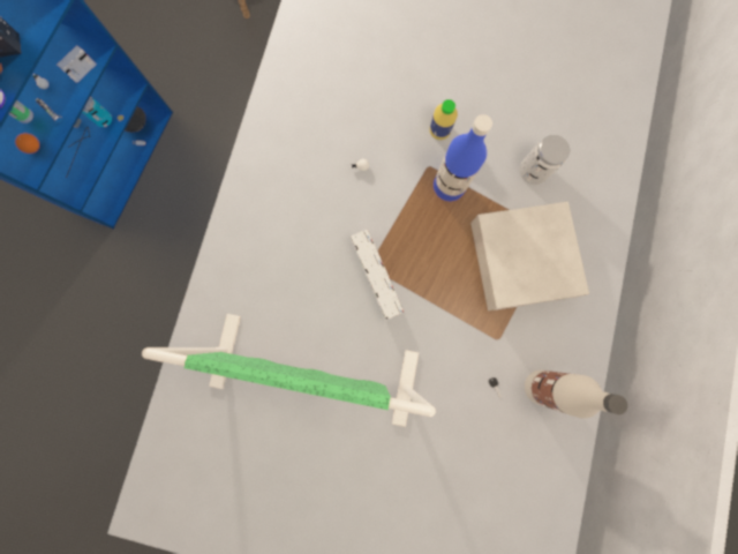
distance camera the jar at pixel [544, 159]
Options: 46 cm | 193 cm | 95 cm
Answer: 95 cm
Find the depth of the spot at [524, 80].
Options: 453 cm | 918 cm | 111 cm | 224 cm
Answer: 111 cm
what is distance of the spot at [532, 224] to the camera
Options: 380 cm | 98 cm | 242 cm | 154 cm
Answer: 98 cm
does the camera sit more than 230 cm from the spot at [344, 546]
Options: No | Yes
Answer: No
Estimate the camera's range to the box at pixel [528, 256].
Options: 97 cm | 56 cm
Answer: 97 cm
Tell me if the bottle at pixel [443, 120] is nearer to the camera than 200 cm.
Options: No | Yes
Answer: Yes
